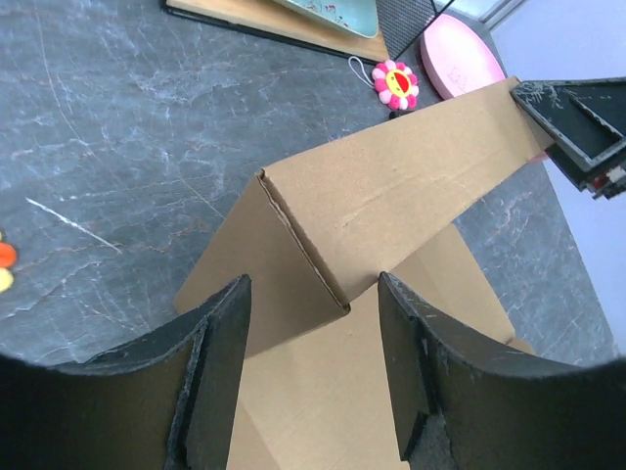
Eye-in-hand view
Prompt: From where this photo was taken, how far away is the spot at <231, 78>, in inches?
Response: 14.8 inches.

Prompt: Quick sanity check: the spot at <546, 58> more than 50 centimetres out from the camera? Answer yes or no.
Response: Yes.

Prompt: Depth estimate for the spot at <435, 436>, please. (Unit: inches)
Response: 3.0 inches.

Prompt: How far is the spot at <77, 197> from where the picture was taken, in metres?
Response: 0.269 metres.

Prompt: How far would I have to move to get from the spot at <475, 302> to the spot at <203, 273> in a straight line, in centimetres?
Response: 35.2 centimetres.

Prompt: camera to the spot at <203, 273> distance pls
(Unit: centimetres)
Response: 21.3 centimetres.

